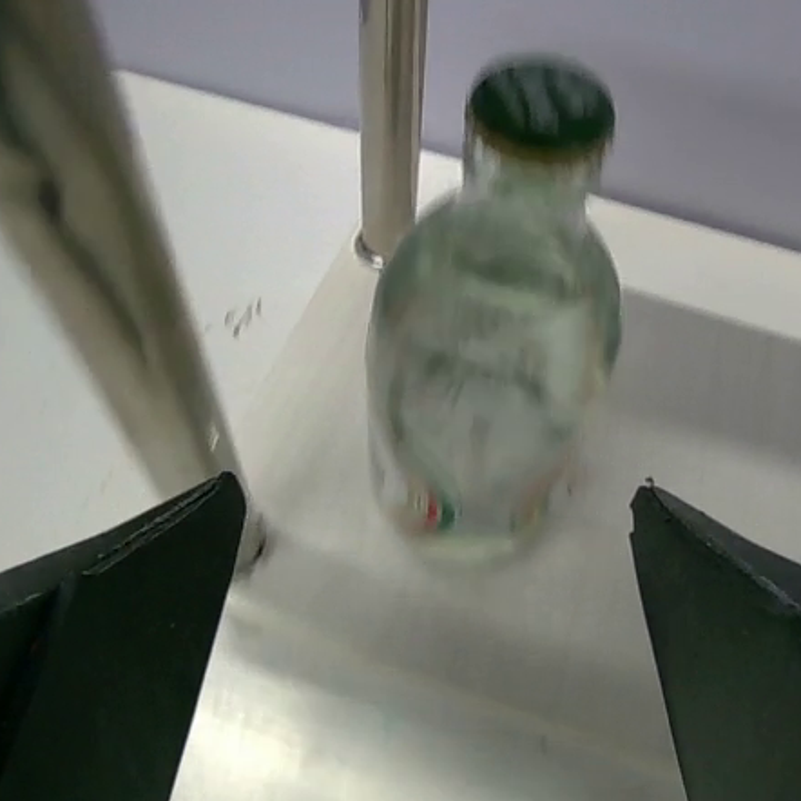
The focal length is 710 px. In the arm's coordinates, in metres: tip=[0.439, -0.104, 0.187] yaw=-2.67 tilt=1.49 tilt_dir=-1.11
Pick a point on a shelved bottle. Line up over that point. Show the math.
Shelved bottle: at (492, 337)
Going straight down, the gripper lands at: (402, 649)
Error right in the picture ~ 0.010 m
Error up in the picture ~ 0.030 m
Picture right, in the arm's axes = (cos(yaw), sin(yaw)) = (cos(-2.67), sin(-2.67)) = (-0.891, -0.454)
Picture up, in the arm's axes = (-sin(yaw), cos(yaw)) = (0.454, -0.891)
Move = error right * picture right + error up * picture up = 0.010 * (-0.891, -0.454) + 0.030 * (0.454, -0.891) = (0.005, -0.031) m
New position = tip + move = (0.439, -0.104) + (0.005, -0.031) = (0.444, -0.135) m
Length of the move = sqrt(0.005**2 + (-0.031)**2) = 0.031 m
Already lined up (within 0.02 m)? 0.031 >= 0.02, so no
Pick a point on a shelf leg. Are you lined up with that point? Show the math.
Shelf leg: at (86, 249)
Going straight down, the gripper lands at: (402, 649)
Error right in the picture ~ -0.062 m
Error up in the picture ~ 0.015 m
Picture right, in the arm's axes = (cos(yaw), sin(yaw)) = (cos(-2.67), sin(-2.67)) = (-0.891, -0.454)
Picture up, in the arm's axes = (-sin(yaw), cos(yaw)) = (0.454, -0.891)
Move = error right * picture right + error up * picture up = -0.062 * (-0.891, -0.454) + 0.015 * (0.454, -0.891) = (0.062, 0.015) m
New position = tip + move = (0.439, -0.104) + (0.062, 0.015) = (0.501, -0.089) m
Length of the move = sqrt(0.062**2 + 0.015**2) = 0.064 m
Lined up (within 0.02 m)? 0.064 >= 0.02, so no
